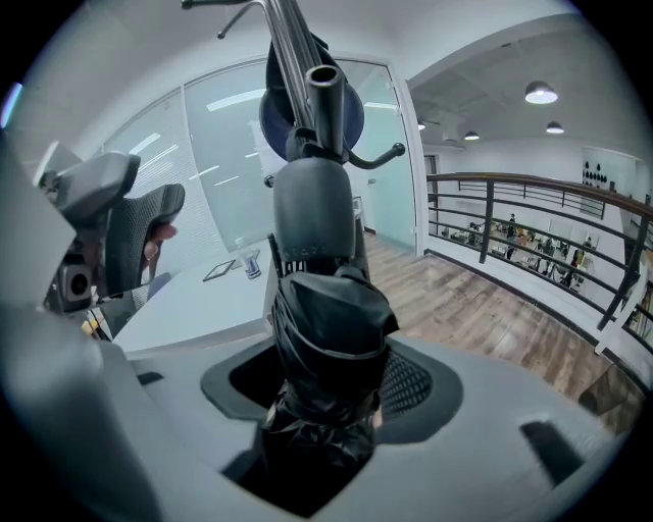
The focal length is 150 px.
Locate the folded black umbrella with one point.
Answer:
(325, 326)

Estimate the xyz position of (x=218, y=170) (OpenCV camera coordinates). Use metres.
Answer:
(-0.872, -0.671, 0.962)

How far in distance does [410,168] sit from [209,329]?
6.790 feet

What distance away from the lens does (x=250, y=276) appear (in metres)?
0.589

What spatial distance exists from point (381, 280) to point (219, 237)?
161.3 cm

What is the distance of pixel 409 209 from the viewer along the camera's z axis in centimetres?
173.0

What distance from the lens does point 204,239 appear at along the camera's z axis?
3.585 ft

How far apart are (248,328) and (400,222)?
2.086m

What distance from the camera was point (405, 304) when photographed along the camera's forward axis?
4.014ft

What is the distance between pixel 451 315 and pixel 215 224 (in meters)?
2.047

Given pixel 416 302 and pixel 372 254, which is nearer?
pixel 416 302

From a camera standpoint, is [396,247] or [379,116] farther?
[396,247]

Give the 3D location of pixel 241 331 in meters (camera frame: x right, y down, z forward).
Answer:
(-0.252, 0.217, 0.376)

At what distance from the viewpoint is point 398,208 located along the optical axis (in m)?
1.902

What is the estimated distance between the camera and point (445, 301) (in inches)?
43.96

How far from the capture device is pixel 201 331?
1.182ft

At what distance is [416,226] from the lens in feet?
5.636

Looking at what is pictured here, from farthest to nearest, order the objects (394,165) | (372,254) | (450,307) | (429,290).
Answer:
(372,254), (394,165), (429,290), (450,307)
